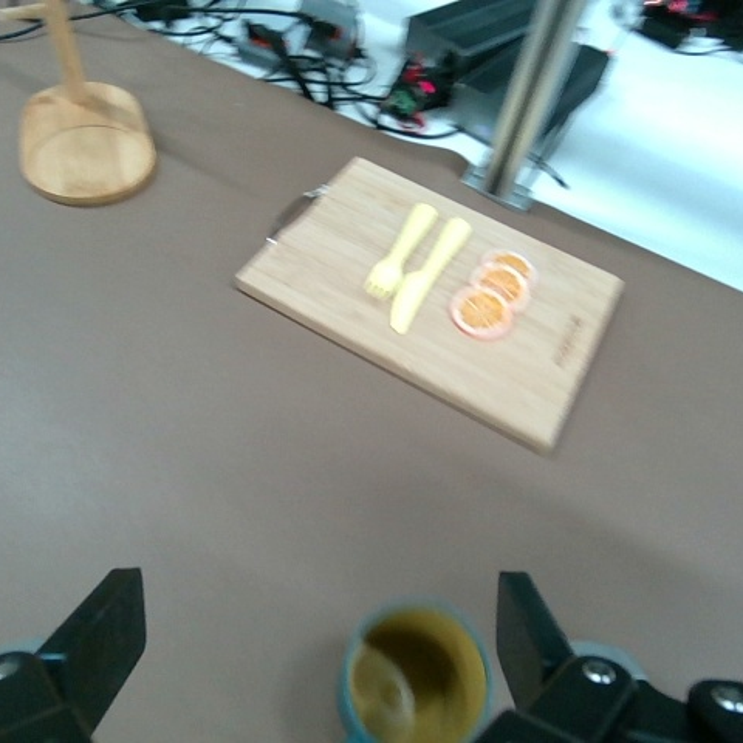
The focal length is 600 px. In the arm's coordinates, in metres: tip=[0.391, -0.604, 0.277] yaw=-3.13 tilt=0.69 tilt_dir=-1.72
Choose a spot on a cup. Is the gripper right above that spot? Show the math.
Cup: at (417, 669)
Spot straight below the gripper: (293, 708)
Offset right in the picture ≈ 0.074 m
Offset up in the picture ≈ 0.017 m
Picture right, in the arm's axes = (cos(yaw), sin(yaw)) = (cos(-3.13), sin(-3.13)) = (-1.000, -0.012)
Picture up, in the arm's axes = (-sin(yaw), cos(yaw)) = (0.012, -1.000)
Move = offset right × picture right + offset up × picture up = 0.074 × (-1.000, -0.012) + 0.017 × (0.012, -1.000) = (-0.074, -0.018) m
New position = tip + move = (0.391, -0.604) + (-0.074, -0.018) = (0.317, -0.622) m
Length of the move = √((-0.074)² + (-0.018)²) = 0.076 m
Lined up (within 0.02 m)? 0.076 ≥ 0.02, so no
